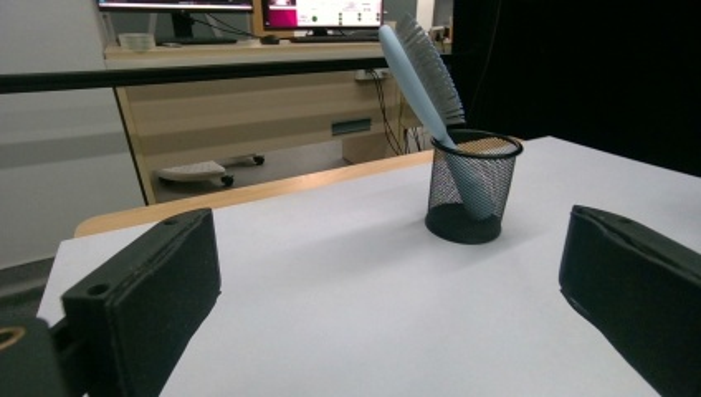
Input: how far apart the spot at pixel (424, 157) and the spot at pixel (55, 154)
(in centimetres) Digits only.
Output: 120.0
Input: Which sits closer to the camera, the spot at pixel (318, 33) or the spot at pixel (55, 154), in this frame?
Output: spot at pixel (55, 154)
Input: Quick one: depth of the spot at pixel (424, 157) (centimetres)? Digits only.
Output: 66.4
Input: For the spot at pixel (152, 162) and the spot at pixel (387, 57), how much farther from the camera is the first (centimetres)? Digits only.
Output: 104.3
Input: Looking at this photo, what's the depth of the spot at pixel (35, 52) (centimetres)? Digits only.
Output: 104.0
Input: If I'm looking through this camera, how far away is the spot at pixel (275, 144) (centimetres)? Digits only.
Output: 156.4
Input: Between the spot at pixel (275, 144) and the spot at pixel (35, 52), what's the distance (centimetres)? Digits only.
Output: 81.2
